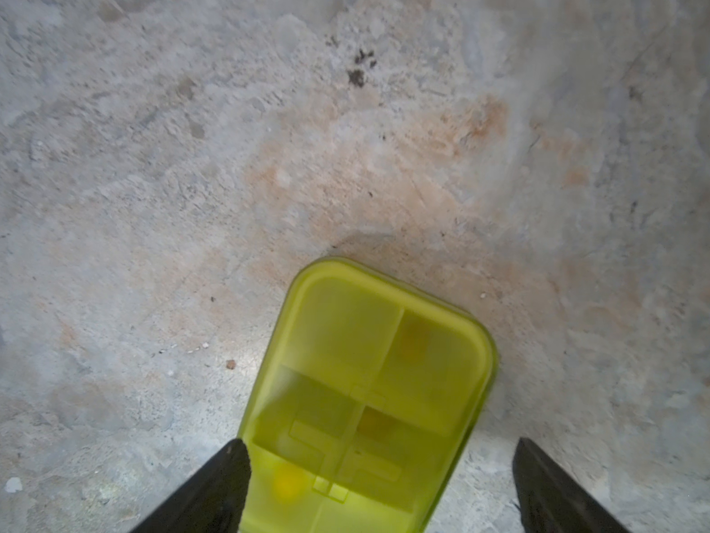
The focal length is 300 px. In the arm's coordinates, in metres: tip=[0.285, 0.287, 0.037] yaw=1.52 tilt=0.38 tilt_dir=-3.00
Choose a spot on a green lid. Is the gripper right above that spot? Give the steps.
Green lid: at (378, 370)
Where the gripper would land: (379, 439)
Offset right in the image ≈ 0.000 m
Offset up in the image ≈ 0.022 m
Image right, in the arm's axes = (cos(yaw), sin(yaw)) = (cos(1.52), sin(1.52)) = (0.051, 0.999)
Image up, in the arm's axes = (-sin(yaw), cos(yaw)) = (-0.999, 0.051)
Move = offset right × image right + offset up × image up = 0.000 × (0.051, 0.999) + 0.022 × (-0.999, 0.051) = (-0.022, 0.001) m
New position = tip + move = (0.285, 0.287) + (-0.022, 0.001) = (0.263, 0.288) m
Length of the move = √((-0.022)² + 0.001²) = 0.022 m
Lined up (within 0.02 m)? 0.022 ≥ 0.02, so no
